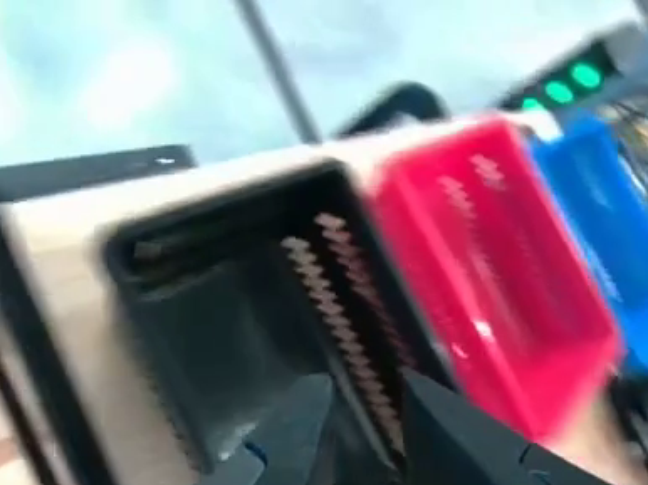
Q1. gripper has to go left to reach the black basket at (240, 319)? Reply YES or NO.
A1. YES

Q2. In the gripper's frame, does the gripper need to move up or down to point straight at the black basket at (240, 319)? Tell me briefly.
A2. You'd move down.

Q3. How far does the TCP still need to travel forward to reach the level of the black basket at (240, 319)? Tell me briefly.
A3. 13.3 centimeters ahead.

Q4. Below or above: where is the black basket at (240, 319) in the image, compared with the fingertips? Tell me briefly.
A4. In the image, the black basket at (240, 319) is above the fingertips.

